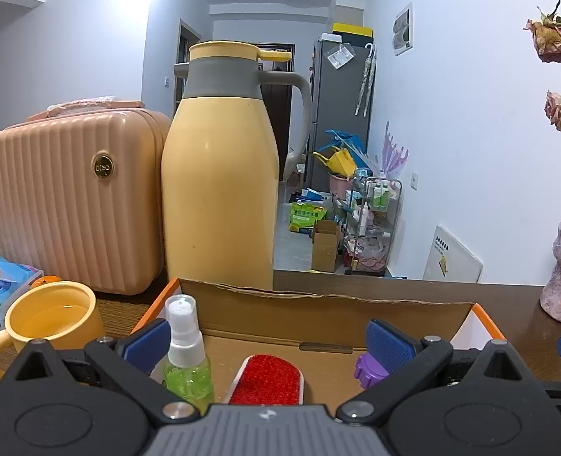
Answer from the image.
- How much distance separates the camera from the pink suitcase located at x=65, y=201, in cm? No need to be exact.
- Around 30 centimetres.
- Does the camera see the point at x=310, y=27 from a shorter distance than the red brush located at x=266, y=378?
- no
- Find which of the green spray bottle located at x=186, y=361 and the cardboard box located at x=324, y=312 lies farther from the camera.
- The cardboard box is farther.
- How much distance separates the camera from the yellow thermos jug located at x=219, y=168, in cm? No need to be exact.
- Depth: 30 centimetres.
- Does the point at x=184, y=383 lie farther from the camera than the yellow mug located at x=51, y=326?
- no
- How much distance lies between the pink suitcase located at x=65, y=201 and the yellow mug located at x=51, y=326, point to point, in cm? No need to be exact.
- Around 15 centimetres.
